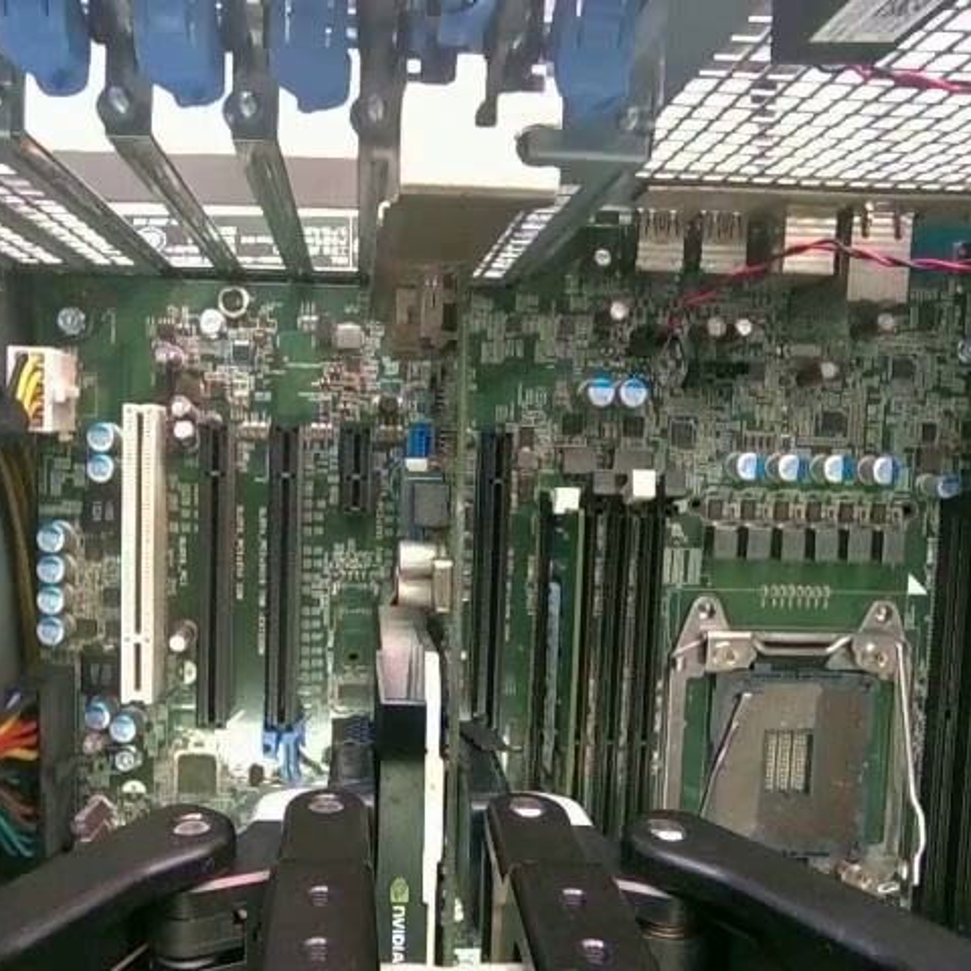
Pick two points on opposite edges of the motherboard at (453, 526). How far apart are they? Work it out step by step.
Physical span ~ 27.6 cm
Opposite edges: (38, 485), (940, 575)
Apparent span = sqrt((940 - 38)**2 + (575 - 485)**2) = 906 px
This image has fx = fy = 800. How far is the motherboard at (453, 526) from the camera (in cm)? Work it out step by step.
Depth = focal length * physical span / apparent span = 800 * 27.6 / 906 = 24.4 cm
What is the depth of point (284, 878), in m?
0.089
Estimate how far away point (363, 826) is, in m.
0.104
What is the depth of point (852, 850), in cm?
24.6
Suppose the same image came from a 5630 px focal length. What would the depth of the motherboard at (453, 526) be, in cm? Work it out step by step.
Depth = focal length * physical span / apparent span = 5630 * 27.6 / 906 = 171.5 cm
